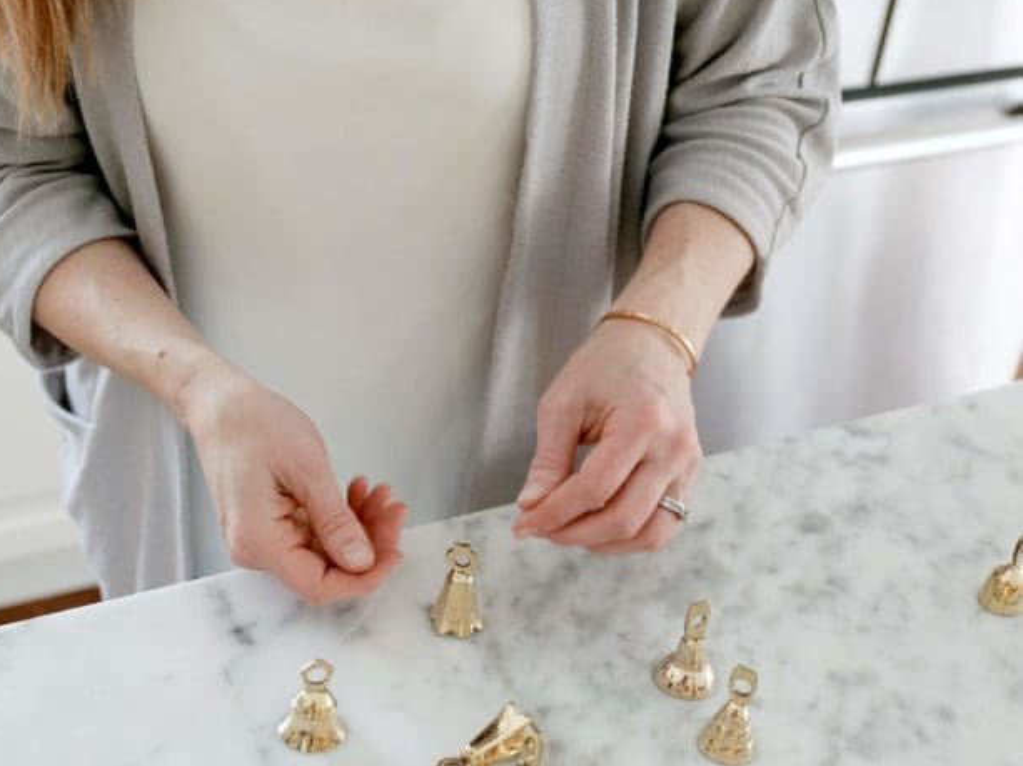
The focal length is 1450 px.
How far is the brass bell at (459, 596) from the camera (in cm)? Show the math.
Endpoints: (454, 542), (460, 640)
True span ≈ 5.5 cm
Apparent span = √((460 − 454)² + (640 − 542)²) = 98 px
Depth = focal length × true span / apparent span = 1450 × 5.5 / 98 = 81.4 cm
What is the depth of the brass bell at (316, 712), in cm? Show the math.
Endpoints: (312, 660), (312, 754)
True span ≈ 4.9 cm
Apparent span = 754 − 660 = 94 px
Depth = focal length × true span / apparent span = 1450 × 4.9 / 94 = 75.6 cm
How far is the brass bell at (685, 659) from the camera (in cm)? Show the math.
Endpoints: (694, 602), (699, 701)
True span ≈ 5.5 cm
Apparent span = √((699 − 694)² + (701 − 602)²) = 99 px
Depth = focal length × true span / apparent span = 1450 × 5.5 / 99 = 80.6 cm
